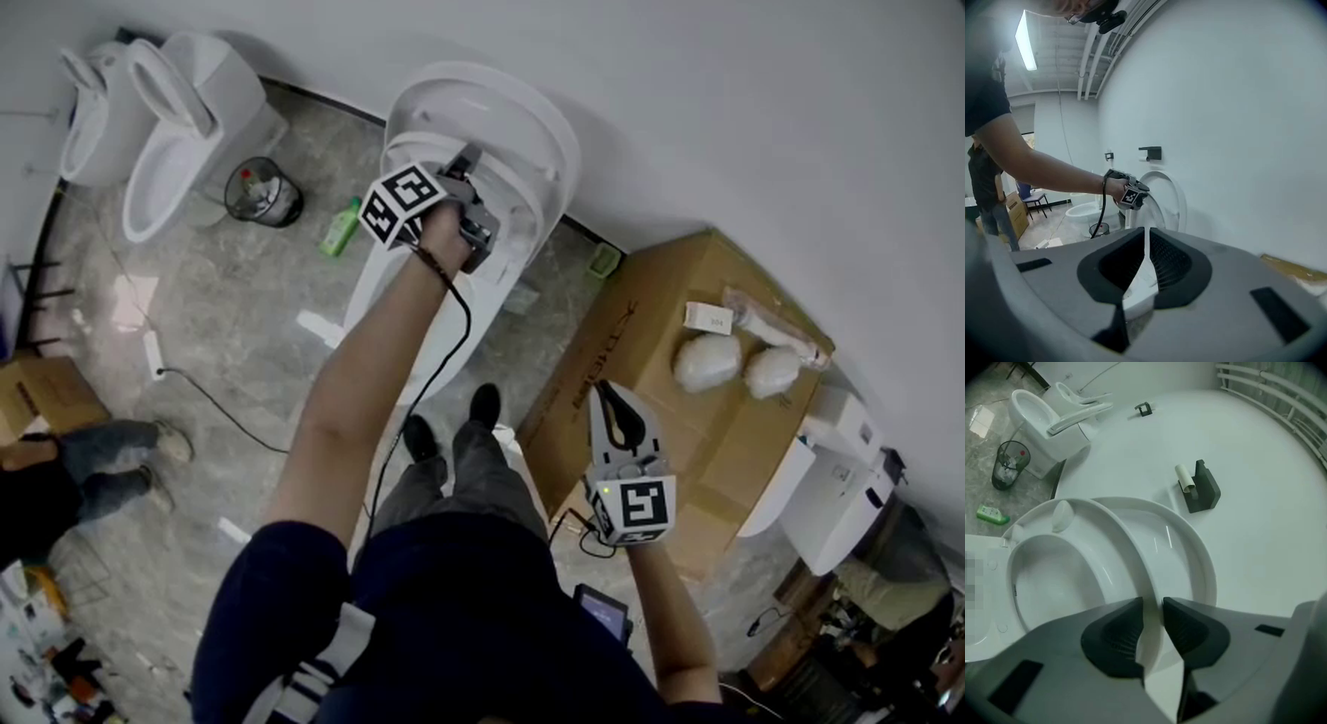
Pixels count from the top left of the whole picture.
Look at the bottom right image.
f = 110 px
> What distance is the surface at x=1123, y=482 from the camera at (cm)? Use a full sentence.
The range from the camera to the surface at x=1123, y=482 is 52.7 centimetres.
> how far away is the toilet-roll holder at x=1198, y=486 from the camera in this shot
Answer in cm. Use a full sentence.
The camera is separated from the toilet-roll holder at x=1198, y=486 by 36.6 centimetres.
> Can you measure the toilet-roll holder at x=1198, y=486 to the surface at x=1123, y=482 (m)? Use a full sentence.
The actual distance between the toilet-roll holder at x=1198, y=486 and the surface at x=1123, y=482 is close to 0.378 metres.
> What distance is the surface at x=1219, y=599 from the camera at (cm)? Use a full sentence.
From the lens, the surface at x=1219, y=599 is about 30.8 centimetres away.
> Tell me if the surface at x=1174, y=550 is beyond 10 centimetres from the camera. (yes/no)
Yes.
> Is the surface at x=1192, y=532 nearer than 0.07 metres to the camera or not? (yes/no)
No.
